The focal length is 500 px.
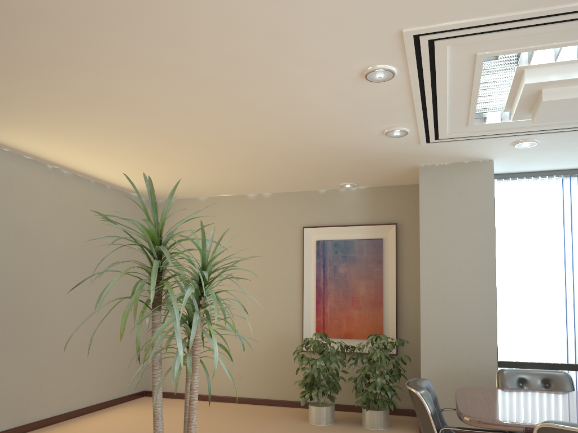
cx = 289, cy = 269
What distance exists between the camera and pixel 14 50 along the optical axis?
10.4 feet

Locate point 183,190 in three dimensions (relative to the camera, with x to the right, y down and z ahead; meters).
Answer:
(-1.51, -1.13, 7.10)

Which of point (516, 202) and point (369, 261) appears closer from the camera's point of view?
point (516, 202)

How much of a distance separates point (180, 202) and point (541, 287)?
5135mm

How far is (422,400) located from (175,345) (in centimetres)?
487

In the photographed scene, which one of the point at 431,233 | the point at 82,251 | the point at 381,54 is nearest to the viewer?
the point at 381,54

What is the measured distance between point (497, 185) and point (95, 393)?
580cm

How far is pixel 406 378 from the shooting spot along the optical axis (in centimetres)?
593

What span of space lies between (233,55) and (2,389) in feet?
13.9

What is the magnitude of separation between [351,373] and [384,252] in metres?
1.68

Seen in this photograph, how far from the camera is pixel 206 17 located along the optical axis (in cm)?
278

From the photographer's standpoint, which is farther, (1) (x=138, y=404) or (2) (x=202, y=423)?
(1) (x=138, y=404)

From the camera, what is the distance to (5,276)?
5259mm

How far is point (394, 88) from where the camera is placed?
12.1 feet

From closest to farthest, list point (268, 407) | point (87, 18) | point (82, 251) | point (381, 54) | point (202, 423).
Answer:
1. point (87, 18)
2. point (381, 54)
3. point (202, 423)
4. point (82, 251)
5. point (268, 407)

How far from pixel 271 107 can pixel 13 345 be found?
376cm

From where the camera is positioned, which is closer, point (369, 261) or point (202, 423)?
point (202, 423)

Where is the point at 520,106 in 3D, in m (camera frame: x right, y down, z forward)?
(1.74, -1.23, 3.73)

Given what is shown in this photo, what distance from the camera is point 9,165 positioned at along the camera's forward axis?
532cm

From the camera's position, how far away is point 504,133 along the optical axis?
4616 mm

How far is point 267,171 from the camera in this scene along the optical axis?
19.8 feet

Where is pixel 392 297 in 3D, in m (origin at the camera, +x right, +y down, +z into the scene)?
(1.37, 0.37, 6.57)

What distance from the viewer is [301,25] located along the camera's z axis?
2.86 meters
